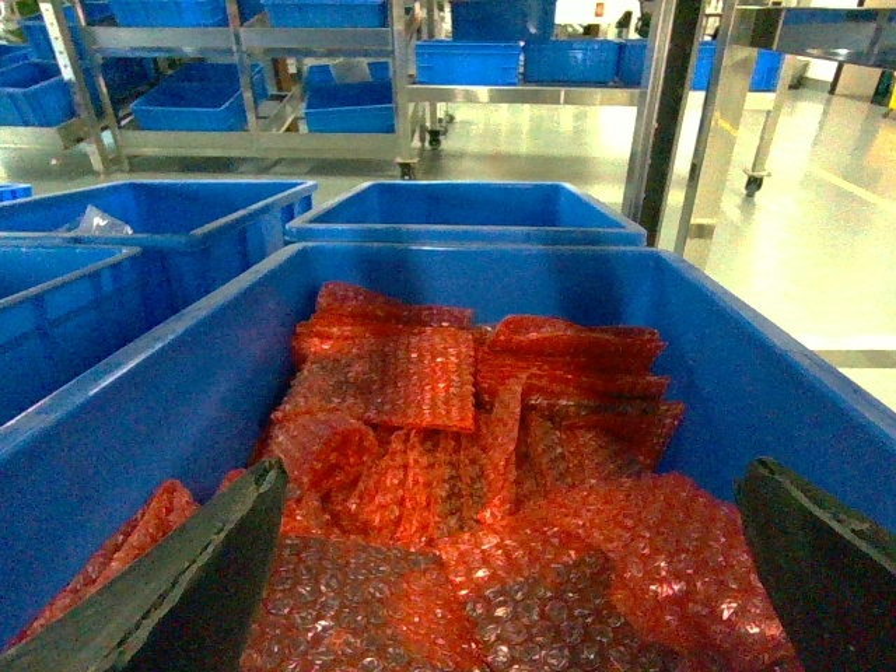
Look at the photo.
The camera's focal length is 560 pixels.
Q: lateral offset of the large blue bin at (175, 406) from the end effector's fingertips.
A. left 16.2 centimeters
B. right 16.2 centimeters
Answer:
A.
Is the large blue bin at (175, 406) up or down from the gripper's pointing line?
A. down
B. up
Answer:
A.
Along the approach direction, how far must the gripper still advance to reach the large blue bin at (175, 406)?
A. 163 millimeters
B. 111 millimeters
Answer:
A.
